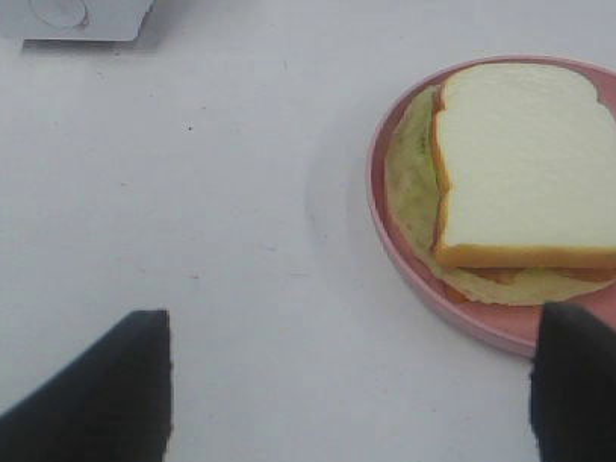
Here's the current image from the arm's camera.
[request] Measure how far point (64, 170) and the sandwich seen at (535, 179) are from each other. In centimeters, please. Use a full sentence.
[reply] The distance separating point (64, 170) and the sandwich seen at (535, 179) is roughly 28.2cm.
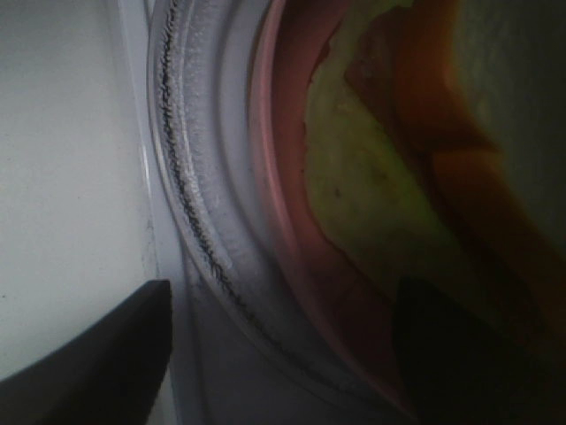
[request] Measure how far the pink plate seen at (283, 230) and point (204, 67) are from each other. In centimeters, please. Use a full sentence.
[reply] The distance separating the pink plate seen at (283, 230) and point (204, 67) is roughly 7.6cm.
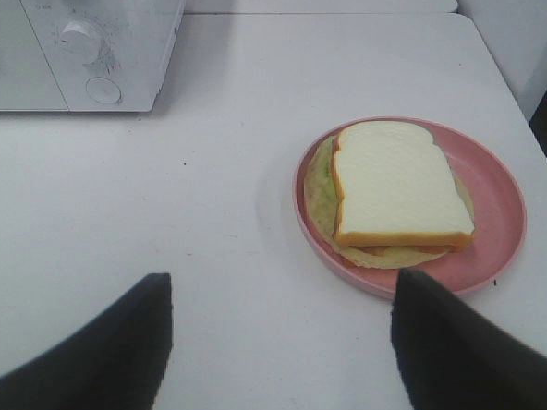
[request] Measure how far the sandwich seen at (396, 195) and point (143, 96) are from each other. In centimeters, please. Use a full sentence.
[reply] The distance separating the sandwich seen at (396, 195) and point (143, 96) is roughly 28.7cm.
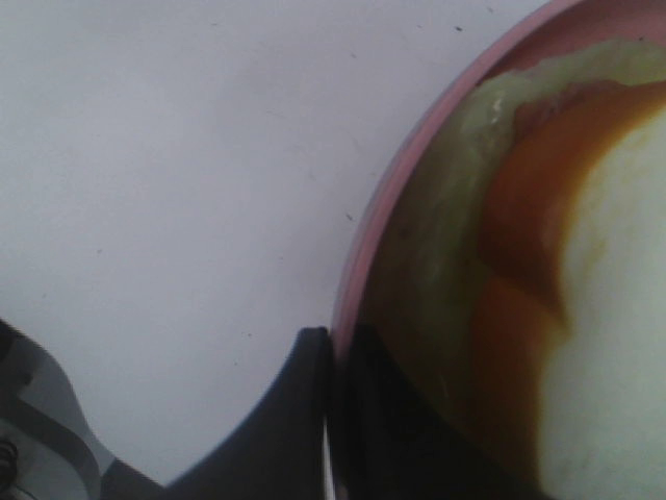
[request] Measure how far point (438, 341) and point (85, 432) are from each other. In centimeters, please. Use a full sentence.
[reply] The distance separating point (438, 341) and point (85, 432) is roughly 21.0cm.
